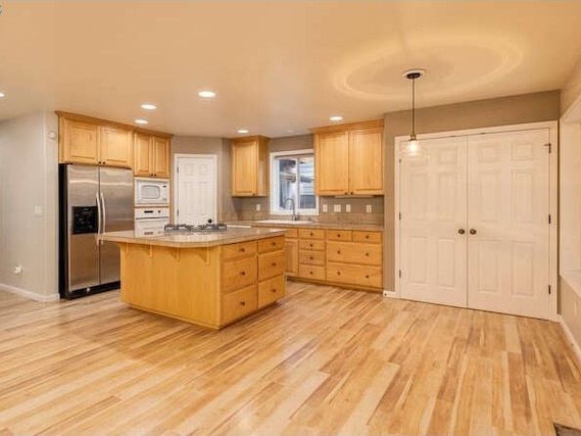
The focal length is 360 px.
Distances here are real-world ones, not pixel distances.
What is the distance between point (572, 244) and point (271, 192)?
429 centimetres

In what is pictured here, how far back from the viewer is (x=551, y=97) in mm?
3723

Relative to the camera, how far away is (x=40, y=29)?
2.31 metres

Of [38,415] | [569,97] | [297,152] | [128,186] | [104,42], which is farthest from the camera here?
[297,152]

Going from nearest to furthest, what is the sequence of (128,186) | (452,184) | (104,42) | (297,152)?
(104,42), (452,184), (128,186), (297,152)

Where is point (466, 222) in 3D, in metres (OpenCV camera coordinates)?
(2.02, 0.05, 4.17)

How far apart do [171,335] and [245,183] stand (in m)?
3.47

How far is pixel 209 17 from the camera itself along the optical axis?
2.21 meters

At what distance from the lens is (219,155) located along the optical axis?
6.23 m

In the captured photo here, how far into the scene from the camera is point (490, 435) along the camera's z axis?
1934mm

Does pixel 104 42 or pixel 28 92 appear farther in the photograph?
pixel 28 92

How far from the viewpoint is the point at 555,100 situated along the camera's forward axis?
3707 mm

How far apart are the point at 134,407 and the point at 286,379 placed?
3.25ft

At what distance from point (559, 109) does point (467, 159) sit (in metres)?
0.93

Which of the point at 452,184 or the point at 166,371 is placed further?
the point at 452,184

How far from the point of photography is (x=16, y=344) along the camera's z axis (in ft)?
9.96

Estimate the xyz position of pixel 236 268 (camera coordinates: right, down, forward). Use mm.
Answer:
(-540, 496, 3511)

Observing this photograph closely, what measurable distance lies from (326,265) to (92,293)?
3248 millimetres

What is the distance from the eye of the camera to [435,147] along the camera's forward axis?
4.32 m

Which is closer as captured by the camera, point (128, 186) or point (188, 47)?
point (188, 47)

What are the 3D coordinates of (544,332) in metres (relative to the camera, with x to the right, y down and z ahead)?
(2.41, 1.09, 3.46)

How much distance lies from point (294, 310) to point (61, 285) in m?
3.02

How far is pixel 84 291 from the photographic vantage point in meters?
4.62
